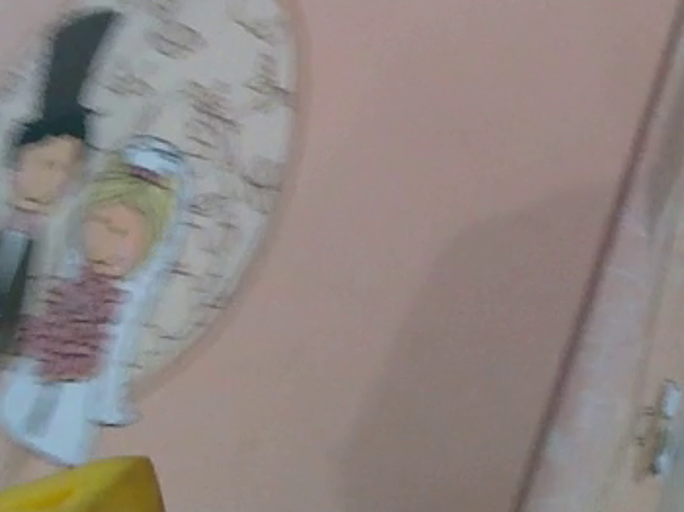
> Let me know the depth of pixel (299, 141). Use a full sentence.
Seen from the camera, pixel (299, 141) lies at a depth of 14.7 centimeters.
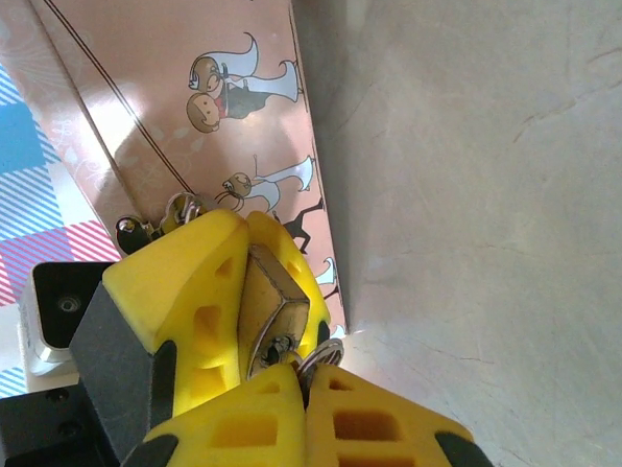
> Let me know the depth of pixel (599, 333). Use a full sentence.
Seen from the camera, pixel (599, 333) lies at a depth of 7.8 centimeters.
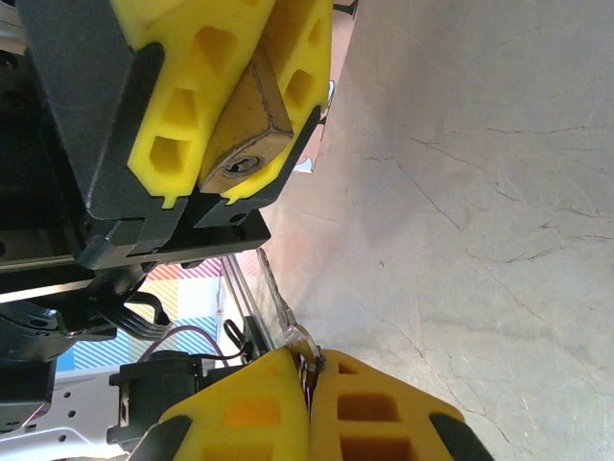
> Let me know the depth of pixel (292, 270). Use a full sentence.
Seen from the camera, pixel (292, 270) lies at a depth of 35.3 centimeters.
